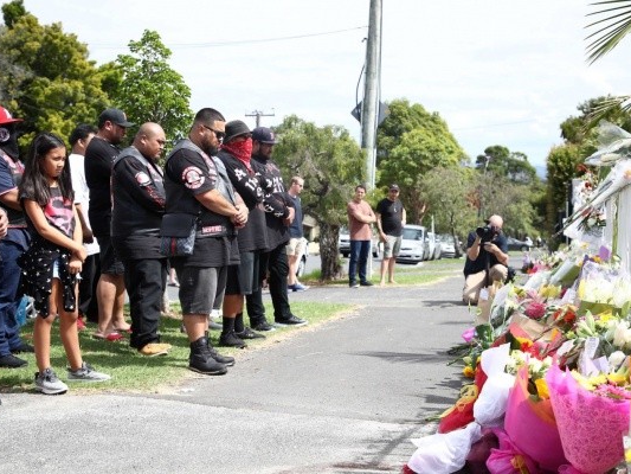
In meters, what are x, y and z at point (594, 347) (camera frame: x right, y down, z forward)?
(1.22, 0.48, 4.12)

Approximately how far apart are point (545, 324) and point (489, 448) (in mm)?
1434

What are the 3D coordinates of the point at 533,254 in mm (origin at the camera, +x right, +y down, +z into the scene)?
(3465, 273, 14996)

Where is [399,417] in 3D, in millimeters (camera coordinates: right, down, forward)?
(545, 1171, 6105)

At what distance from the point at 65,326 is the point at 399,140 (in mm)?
62244

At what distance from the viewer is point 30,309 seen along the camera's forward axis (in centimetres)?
1109

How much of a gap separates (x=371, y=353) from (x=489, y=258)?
15.4 ft

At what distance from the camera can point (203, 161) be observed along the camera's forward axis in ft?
23.9

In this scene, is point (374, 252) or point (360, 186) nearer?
point (360, 186)

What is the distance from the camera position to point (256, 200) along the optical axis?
8.75 m

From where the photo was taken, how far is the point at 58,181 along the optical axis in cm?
642

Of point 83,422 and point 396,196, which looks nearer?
point 83,422

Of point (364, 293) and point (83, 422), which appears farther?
point (364, 293)

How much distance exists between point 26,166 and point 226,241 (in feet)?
5.90

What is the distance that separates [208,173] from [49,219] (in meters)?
1.48

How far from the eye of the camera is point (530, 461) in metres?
3.92

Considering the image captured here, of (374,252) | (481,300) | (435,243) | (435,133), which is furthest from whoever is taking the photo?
(435,133)

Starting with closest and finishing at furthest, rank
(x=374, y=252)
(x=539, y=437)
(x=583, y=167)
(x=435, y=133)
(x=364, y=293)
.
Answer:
(x=539, y=437), (x=583, y=167), (x=364, y=293), (x=374, y=252), (x=435, y=133)

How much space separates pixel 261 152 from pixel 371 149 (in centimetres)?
1049

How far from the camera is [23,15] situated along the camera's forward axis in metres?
38.8

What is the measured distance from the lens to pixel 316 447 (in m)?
5.19

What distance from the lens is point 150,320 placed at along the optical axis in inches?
311

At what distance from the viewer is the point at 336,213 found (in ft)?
64.7
